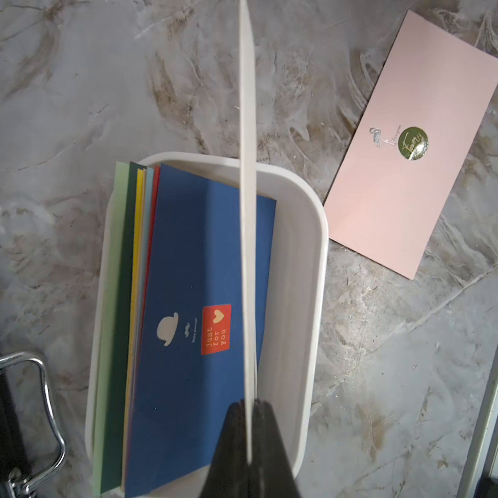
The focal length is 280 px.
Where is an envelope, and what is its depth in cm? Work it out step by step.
Location: (437, 81)
Endpoints: (362, 255), (456, 37)
Span in pixels = √((456 - 362)² + (255 - 37)²) = 237 px
Real span ≈ 22.1 cm
Depth = focal length × real span / span in pixels = 280 × 22.1 / 237 = 26.1 cm
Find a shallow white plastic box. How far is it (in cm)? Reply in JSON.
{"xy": [287, 360], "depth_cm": 24.3}
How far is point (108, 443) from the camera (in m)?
0.20
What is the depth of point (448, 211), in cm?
28.0
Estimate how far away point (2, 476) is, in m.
0.23
